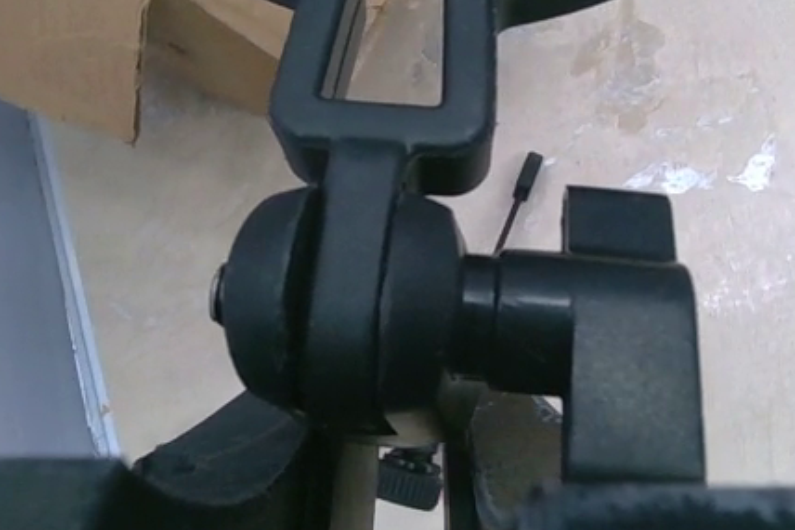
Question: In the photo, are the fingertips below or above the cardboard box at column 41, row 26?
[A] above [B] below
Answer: B

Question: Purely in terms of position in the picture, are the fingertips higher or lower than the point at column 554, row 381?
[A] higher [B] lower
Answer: A

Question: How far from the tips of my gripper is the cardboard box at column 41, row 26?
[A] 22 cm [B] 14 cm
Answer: A

